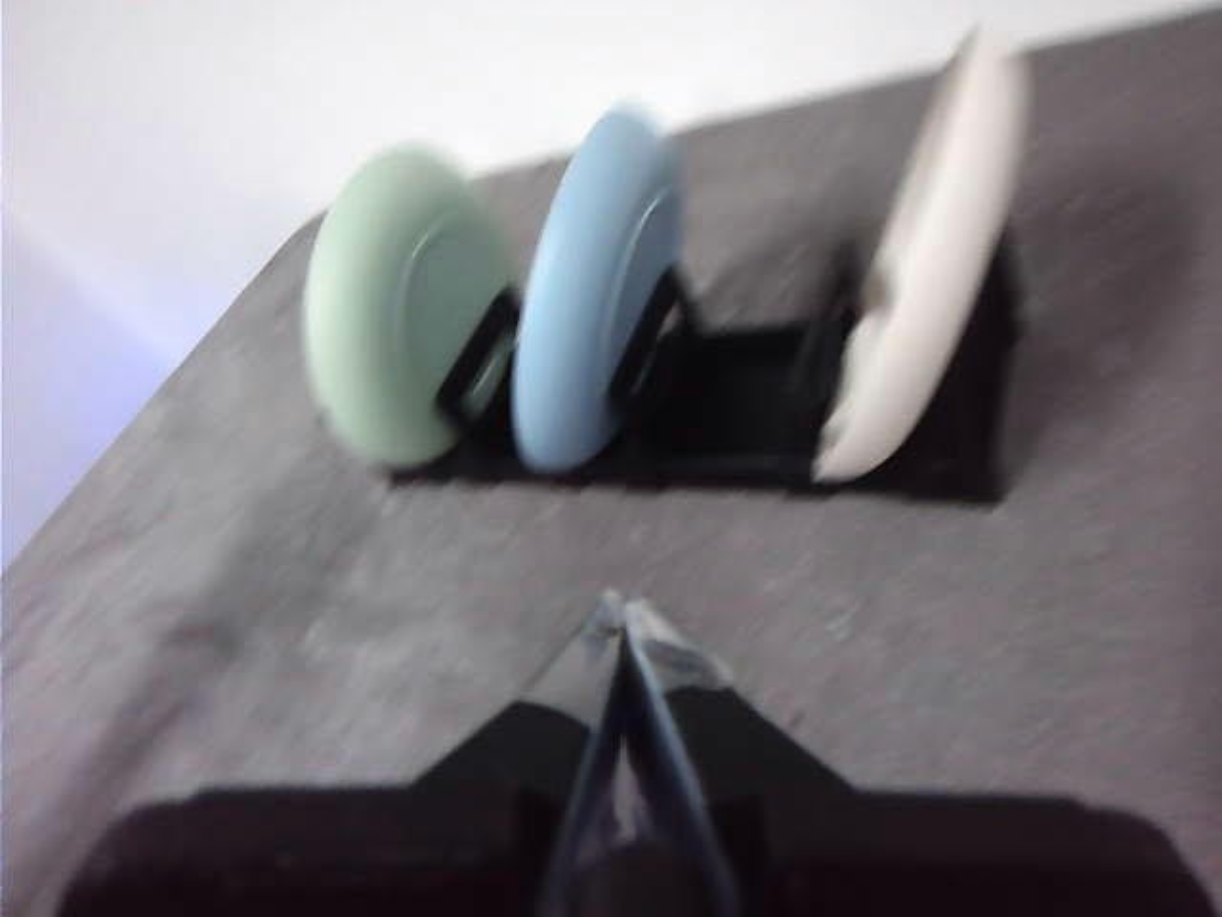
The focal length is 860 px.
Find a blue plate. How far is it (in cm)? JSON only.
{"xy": [608, 239], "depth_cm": 37.6}
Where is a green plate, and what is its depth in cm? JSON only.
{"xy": [409, 262], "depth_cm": 47.4}
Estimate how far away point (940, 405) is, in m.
0.36
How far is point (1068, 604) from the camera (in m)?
0.35
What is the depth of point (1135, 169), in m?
0.48
